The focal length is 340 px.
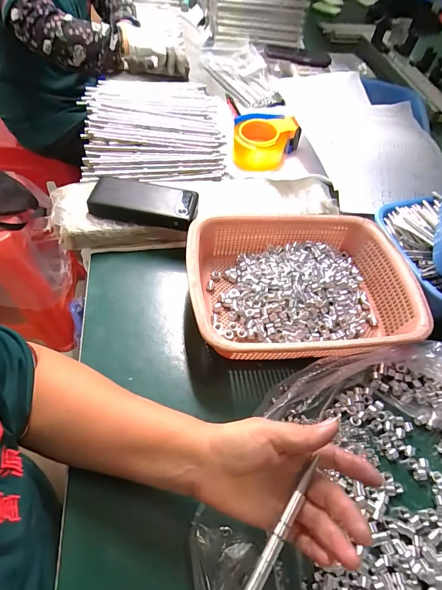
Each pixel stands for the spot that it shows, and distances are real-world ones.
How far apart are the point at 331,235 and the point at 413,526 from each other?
375mm

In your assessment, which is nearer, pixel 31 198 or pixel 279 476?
pixel 279 476

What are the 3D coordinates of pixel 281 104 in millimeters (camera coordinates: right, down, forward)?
(145, -455, 824)

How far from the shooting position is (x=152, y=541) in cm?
31.4

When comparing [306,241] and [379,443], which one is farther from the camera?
[306,241]

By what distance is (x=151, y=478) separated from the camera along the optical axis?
28.9 centimetres

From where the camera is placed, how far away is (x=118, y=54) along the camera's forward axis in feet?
2.524

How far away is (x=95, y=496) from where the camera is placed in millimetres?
327

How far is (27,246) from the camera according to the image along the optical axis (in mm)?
896

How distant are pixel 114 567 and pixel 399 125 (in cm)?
84.1

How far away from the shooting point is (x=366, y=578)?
0.309 metres

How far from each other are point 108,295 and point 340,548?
1.235 ft

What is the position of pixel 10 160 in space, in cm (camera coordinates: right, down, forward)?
(-63.5, -40.6, 102.3)

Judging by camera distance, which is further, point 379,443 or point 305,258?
point 305,258

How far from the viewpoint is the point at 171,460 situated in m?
0.282

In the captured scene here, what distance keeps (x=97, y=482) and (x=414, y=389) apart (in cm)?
38.6

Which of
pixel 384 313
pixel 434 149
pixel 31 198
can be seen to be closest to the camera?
pixel 384 313

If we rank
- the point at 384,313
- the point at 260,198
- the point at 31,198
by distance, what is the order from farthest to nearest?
the point at 31,198 > the point at 260,198 > the point at 384,313

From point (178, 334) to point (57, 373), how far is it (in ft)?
0.529

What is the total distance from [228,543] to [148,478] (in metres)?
0.107

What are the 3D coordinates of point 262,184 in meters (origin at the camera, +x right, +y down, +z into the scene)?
(0.072, -0.191, 0.594)

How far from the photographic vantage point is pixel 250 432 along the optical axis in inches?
10.78

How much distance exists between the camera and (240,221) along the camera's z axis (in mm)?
484
